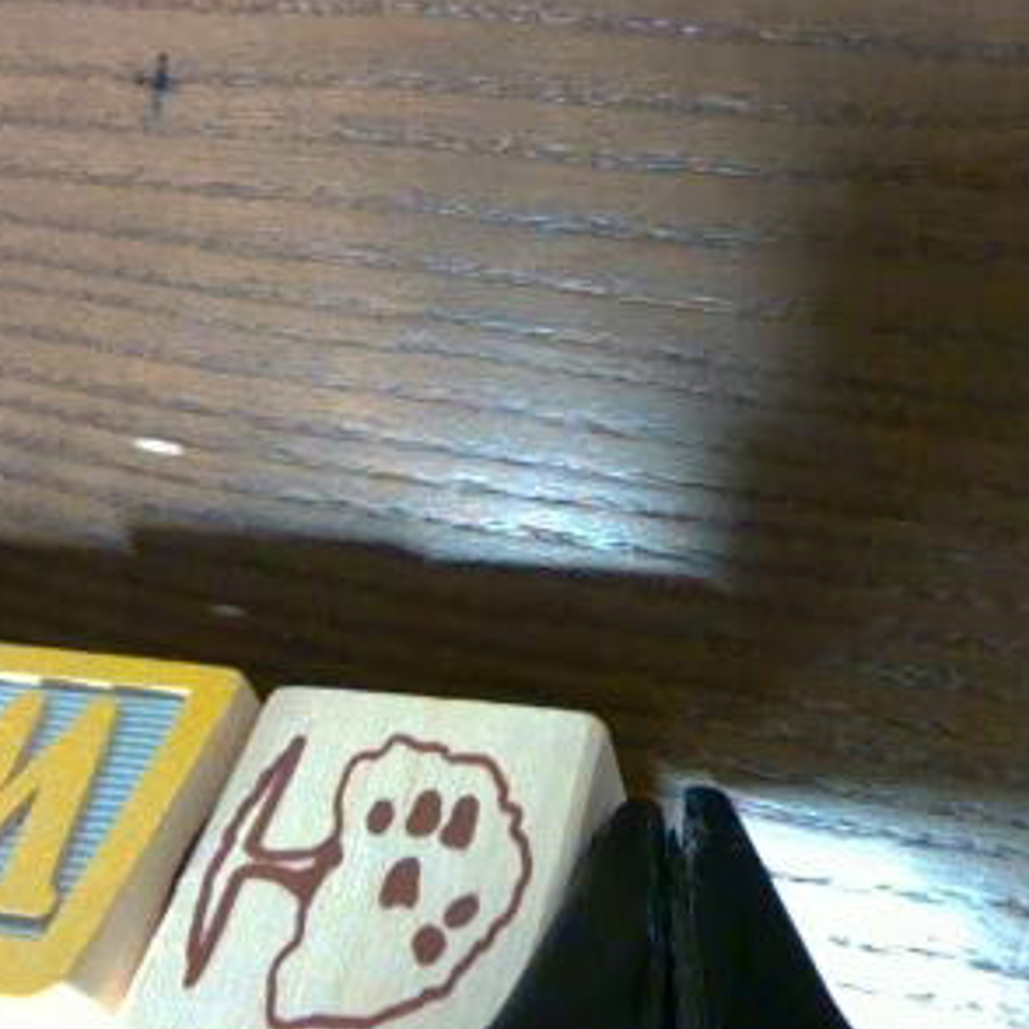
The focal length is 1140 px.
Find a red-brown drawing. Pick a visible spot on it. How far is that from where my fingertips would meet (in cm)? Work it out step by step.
Where the fingertips would meet: pixel (634, 892), depth ≈ 9.5 cm
Red-brown drawing: pixel (418, 862), depth ≈ 9.0 cm
Forward = object depth - fingertip depth = 9.0 - 9.5 = -0.5 cm
Right of the fingertips ≈ -1.7 cm
Down from the fingertips ≈ -0.4 cm
Straight-line distance = sqrt(forward^2 + right^2 + down^2) = sqrt((-0.5)^2 + (-1.7)^2 + (-0.4)^2) = 1.8 cm
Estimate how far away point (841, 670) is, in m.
0.100
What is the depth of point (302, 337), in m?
0.107
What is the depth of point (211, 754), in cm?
10.1
